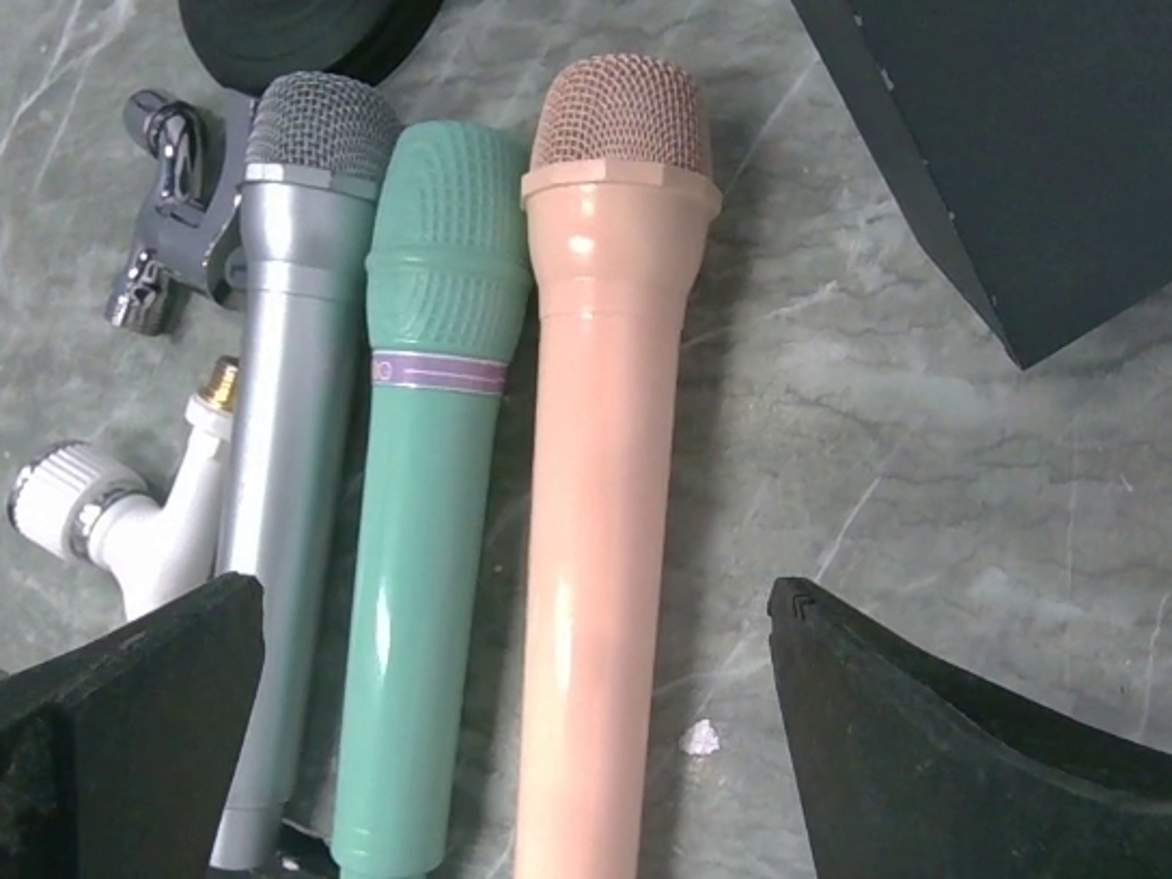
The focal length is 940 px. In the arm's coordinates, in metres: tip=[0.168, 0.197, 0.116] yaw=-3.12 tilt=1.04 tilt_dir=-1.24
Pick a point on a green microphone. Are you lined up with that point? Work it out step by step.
Green microphone: at (451, 253)
Going straight down, the gripper lands at: (713, 584)
Offset right in the image ≈ -0.054 m
Offset up in the image ≈ 0.083 m
Image right, in the arm's axes = (cos(yaw), sin(yaw)) = (cos(-3.12), sin(-3.12)) = (-1.000, -0.022)
Image up, in the arm's axes = (-sin(yaw), cos(yaw)) = (0.022, -1.000)
Move = offset right * image right + offset up * image up = -0.054 * (-1.000, -0.022) + 0.083 * (0.022, -1.000) = (0.056, -0.082) m
Target = tip + move = (0.168, 0.197) + (0.056, -0.082) = (0.224, 0.115) m
Distance to move = sqrt(0.056^2 + (-0.082)^2) = 0.099 m
Lined up (within 0.02 m)? 0.099 >= 0.02, so no
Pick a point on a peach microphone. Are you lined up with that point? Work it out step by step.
Peach microphone: at (621, 199)
Going straight down, the gripper lands at: (713, 584)
Offset right in the image ≈ -0.006 m
Offset up in the image ≈ 0.087 m
Image right, in the arm's axes = (cos(yaw), sin(yaw)) = (cos(-3.12), sin(-3.12)) = (-1.000, -0.022)
Image up, in the arm's axes = (-sin(yaw), cos(yaw)) = (0.022, -1.000)
Move = offset right * image right + offset up * image up = -0.006 * (-1.000, -0.022) + 0.087 * (0.022, -1.000) = (0.008, -0.087) m
Target = tip + move = (0.168, 0.197) + (0.008, -0.087) = (0.176, 0.110) m
Distance to move = sqrt(0.008^2 + (-0.087)^2) = 0.087 m
Lined up (within 0.02 m)? 0.087 >= 0.02, so no
